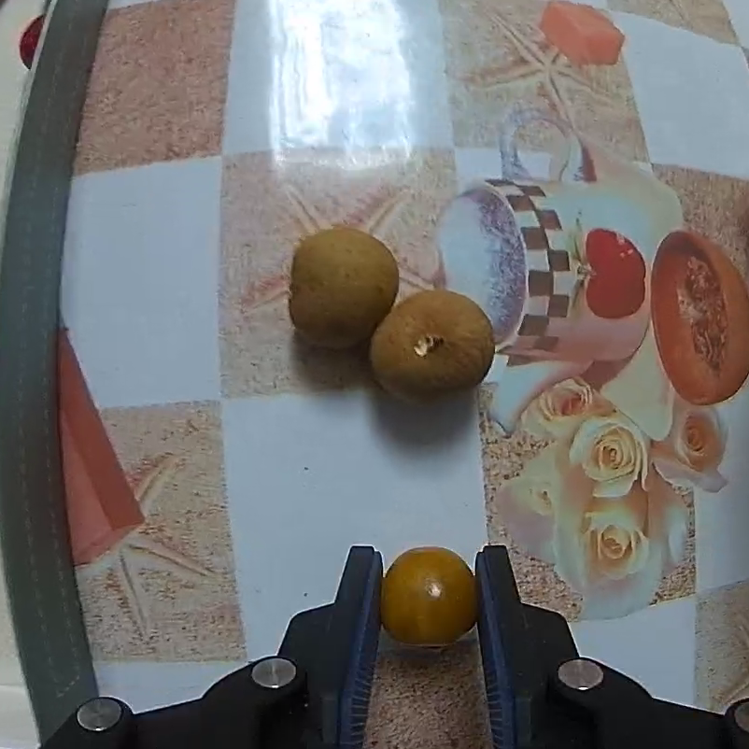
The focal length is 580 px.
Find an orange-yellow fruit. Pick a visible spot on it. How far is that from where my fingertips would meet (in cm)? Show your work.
Where the fingertips would meet: at (428, 565), depth ≈ 13.1 cm
Orange-yellow fruit: at (431, 585), depth ≈ 11.2 cm
Ahead = object depth - fingertip depth = 11.2 - 13.1 = -1.9 cm
Right of the fingertips ≈ 0.1 cm
Down from the fingertips ≈ -0.1 cm
Distance = √(ahead² + right² + down²) = √((-1.9)² + 0.1² + (-0.1)²) = 1.9 cm
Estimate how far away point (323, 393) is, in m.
0.14
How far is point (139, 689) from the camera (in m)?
0.12
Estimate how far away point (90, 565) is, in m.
0.12
